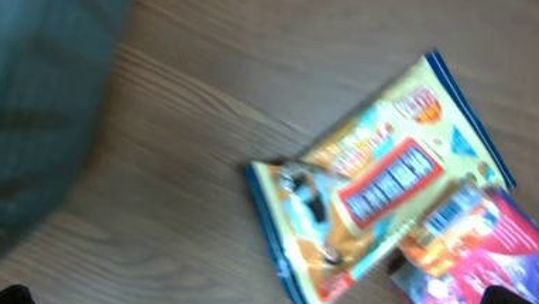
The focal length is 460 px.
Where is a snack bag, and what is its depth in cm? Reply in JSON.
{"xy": [344, 198], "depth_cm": 39.9}
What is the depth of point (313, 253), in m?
0.374
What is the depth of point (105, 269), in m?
0.422
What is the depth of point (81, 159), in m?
0.404
